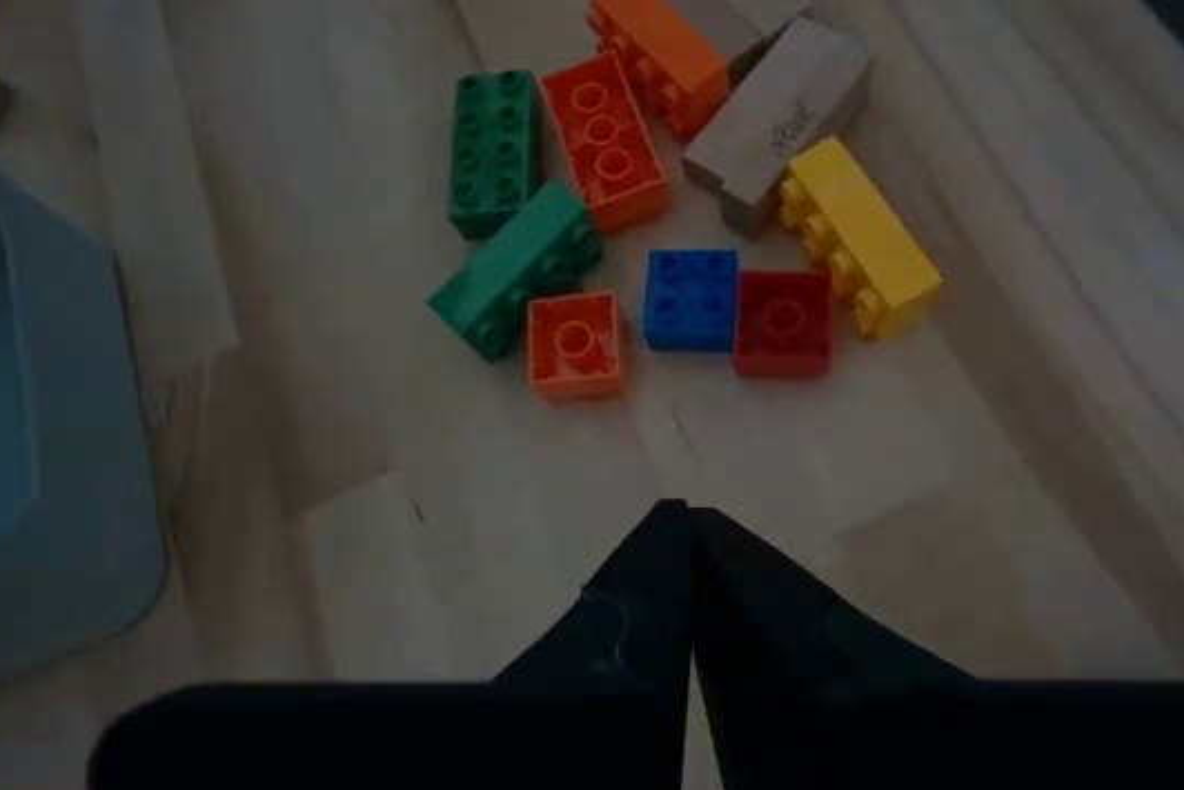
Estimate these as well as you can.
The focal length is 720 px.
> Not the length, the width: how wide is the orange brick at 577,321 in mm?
32 mm.
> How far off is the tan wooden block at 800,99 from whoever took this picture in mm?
264 mm.
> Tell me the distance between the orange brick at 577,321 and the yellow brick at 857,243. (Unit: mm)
98 mm.
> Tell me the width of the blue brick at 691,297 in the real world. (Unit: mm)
31 mm.
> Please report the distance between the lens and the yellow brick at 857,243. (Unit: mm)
236 mm.
